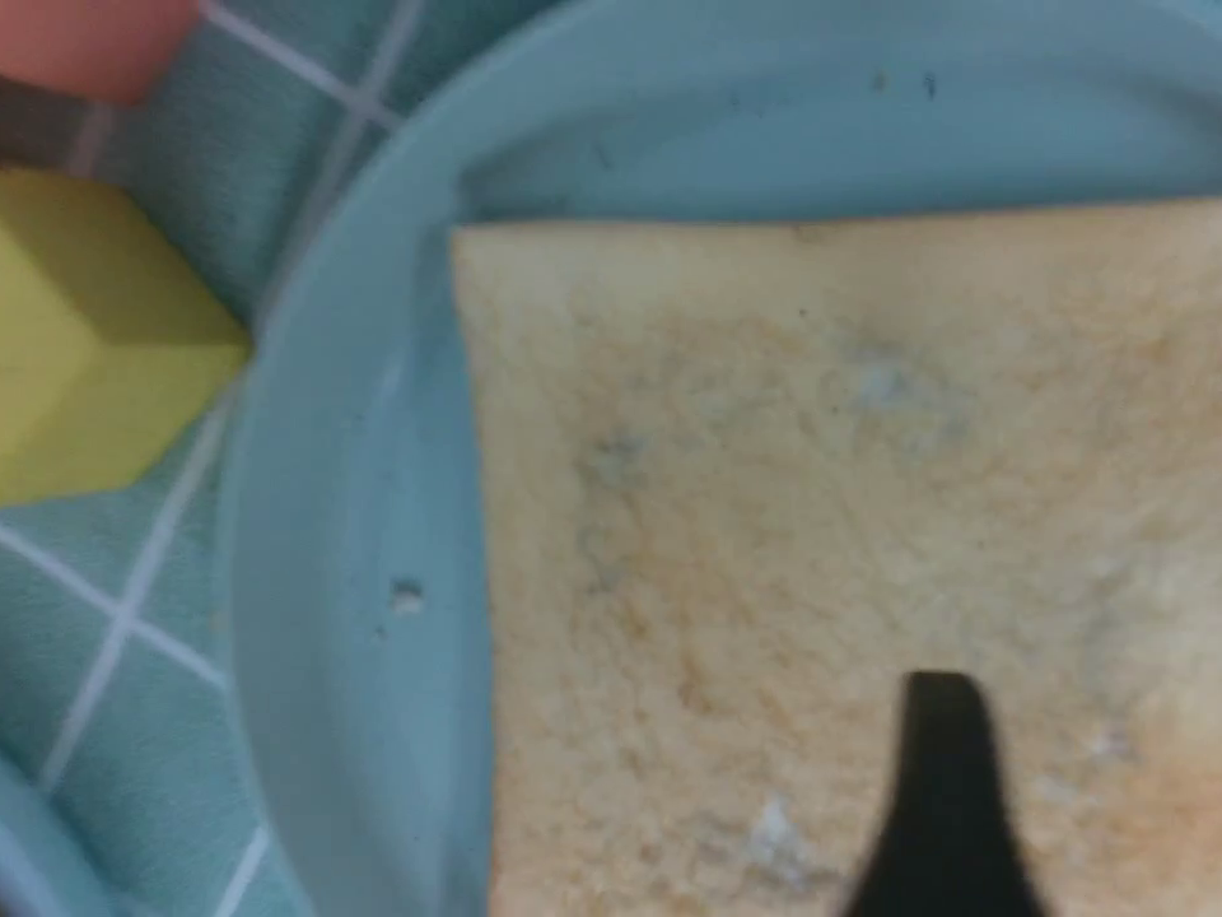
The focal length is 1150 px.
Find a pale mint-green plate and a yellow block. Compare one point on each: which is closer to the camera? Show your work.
Pale mint-green plate: at (350, 510), depth ≈ 18.8 cm
Yellow block: at (57, 344), depth ≈ 16.0 cm
Depths: 16.0 < 18.8
Answer: yellow block
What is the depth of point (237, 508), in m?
0.18
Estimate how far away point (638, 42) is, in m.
0.16
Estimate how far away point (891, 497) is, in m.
0.16
